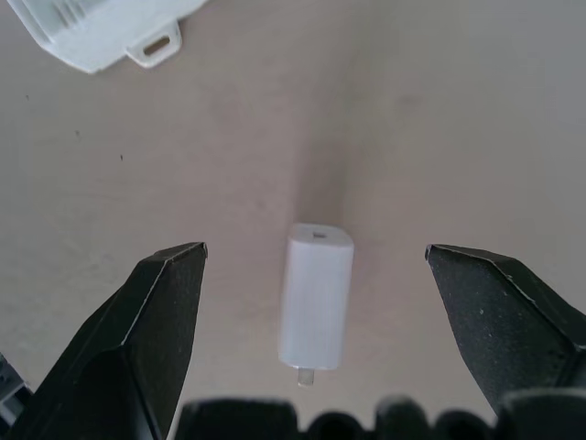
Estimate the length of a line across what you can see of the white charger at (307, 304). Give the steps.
Real size ~ 2.3 cm
Opposite edges: (281, 301), (346, 309)
Size in pixels = sqrt((346 - 281)**2 + (309 - 301)**2) = 65 px
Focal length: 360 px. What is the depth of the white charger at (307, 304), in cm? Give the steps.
Distance = focal length * real size / size in pixels = 360 * 2.3 / 65 = 12.7 cm
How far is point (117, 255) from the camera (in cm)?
15.6
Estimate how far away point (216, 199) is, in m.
0.15
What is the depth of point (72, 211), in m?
0.15
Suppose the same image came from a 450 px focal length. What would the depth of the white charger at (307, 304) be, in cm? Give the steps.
Distance = focal length * real size / size in pixels = 450 * 2.3 / 65 = 15.9 cm
